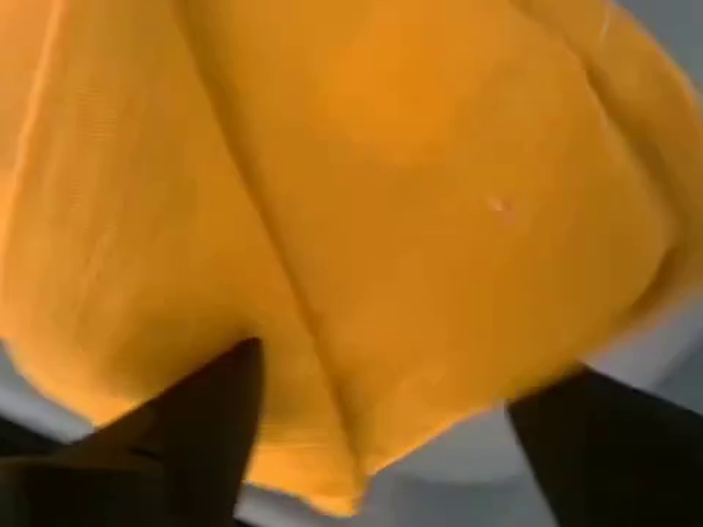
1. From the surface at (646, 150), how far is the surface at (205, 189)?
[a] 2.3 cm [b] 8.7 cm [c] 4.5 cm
[b] 8.7 cm
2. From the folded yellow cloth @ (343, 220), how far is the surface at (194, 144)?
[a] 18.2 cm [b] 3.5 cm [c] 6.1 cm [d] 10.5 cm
[b] 3.5 cm
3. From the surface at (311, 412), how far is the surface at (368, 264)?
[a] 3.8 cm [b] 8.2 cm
[a] 3.8 cm
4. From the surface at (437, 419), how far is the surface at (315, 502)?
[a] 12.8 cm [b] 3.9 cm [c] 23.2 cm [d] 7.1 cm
[b] 3.9 cm
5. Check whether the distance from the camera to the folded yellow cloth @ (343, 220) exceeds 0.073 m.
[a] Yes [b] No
[a] Yes
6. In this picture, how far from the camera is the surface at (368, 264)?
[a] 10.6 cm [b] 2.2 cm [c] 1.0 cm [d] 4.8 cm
[a] 10.6 cm
